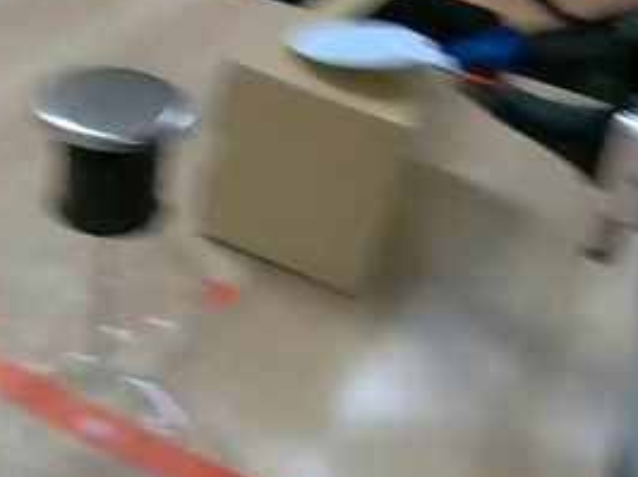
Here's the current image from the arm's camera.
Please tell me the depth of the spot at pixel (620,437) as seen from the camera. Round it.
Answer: 0.46 meters
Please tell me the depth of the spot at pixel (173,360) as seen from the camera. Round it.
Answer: 0.43 meters
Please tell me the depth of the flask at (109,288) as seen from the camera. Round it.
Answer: 0.32 meters
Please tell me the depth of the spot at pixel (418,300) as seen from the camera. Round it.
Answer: 0.52 meters
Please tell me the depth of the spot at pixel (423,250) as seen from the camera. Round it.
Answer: 0.56 meters
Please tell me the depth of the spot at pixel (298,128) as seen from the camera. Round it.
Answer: 0.47 meters
